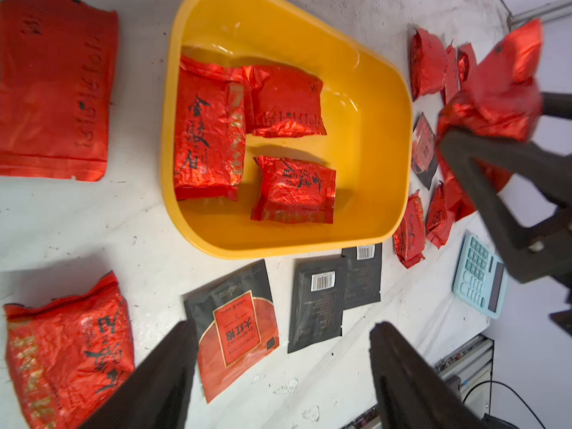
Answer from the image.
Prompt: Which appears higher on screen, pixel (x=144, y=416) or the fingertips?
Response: the fingertips

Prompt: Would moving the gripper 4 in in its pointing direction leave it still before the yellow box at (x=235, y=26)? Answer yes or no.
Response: yes

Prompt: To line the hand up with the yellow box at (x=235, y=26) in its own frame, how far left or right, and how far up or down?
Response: left by 3.8 cm, up by 9.3 cm

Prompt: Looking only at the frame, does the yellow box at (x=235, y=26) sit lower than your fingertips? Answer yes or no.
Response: no

